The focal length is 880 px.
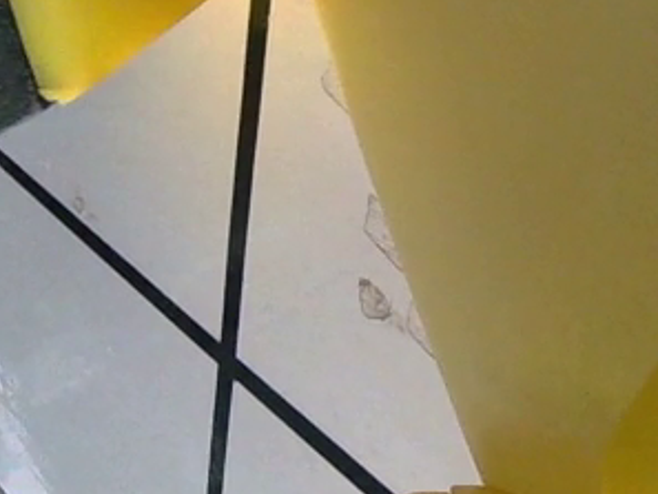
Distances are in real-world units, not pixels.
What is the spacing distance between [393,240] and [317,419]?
0.034 metres

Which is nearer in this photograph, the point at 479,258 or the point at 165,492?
the point at 479,258

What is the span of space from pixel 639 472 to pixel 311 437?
5.3cm

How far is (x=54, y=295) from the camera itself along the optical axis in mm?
181

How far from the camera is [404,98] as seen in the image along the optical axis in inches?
3.71

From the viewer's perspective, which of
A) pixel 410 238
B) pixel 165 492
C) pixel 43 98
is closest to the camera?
pixel 43 98

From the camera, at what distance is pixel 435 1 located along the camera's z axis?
87mm

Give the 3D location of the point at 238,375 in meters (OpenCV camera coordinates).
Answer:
(-0.013, 0.019, 0.135)

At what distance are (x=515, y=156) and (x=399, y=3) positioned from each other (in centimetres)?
2.1

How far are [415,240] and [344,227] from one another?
12mm

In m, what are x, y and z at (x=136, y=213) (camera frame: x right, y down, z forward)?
(-0.031, -0.006, 0.146)

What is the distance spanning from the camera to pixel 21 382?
208 mm

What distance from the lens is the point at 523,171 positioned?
3.33 inches

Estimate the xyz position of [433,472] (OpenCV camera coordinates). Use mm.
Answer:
(13, 28, 107)

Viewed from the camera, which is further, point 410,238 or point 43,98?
point 410,238

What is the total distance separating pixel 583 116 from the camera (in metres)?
0.078

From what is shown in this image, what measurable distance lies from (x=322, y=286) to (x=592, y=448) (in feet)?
0.136

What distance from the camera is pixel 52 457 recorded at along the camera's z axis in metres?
0.206

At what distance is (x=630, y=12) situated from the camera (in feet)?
0.235

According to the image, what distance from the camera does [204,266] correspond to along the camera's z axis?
0.442 ft

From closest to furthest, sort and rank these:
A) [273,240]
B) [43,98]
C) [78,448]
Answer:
[43,98] → [273,240] → [78,448]
